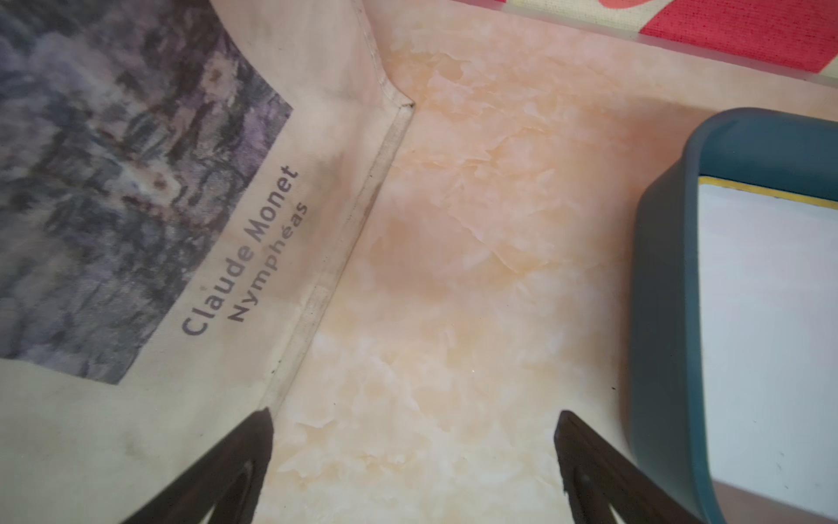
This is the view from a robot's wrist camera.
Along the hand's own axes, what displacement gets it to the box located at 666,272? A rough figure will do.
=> right: 6 inches, up: 0 inches, forward: 4 inches
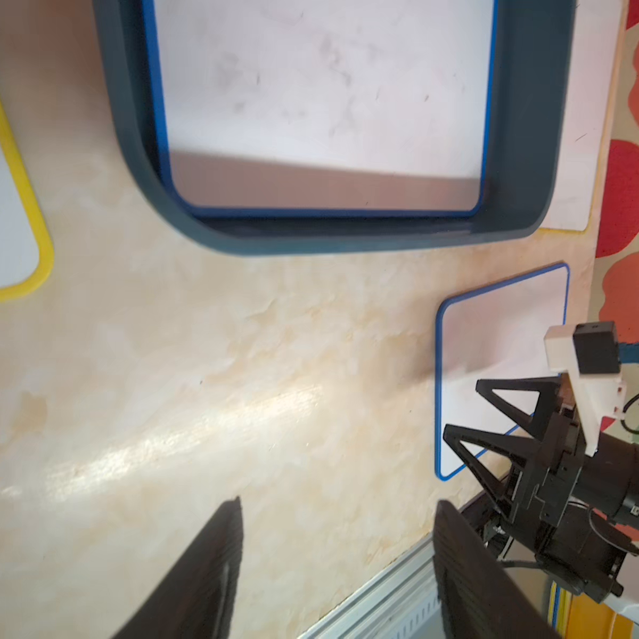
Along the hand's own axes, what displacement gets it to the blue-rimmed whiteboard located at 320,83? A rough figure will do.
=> left: 0 inches, up: 4 inches, forward: 8 inches
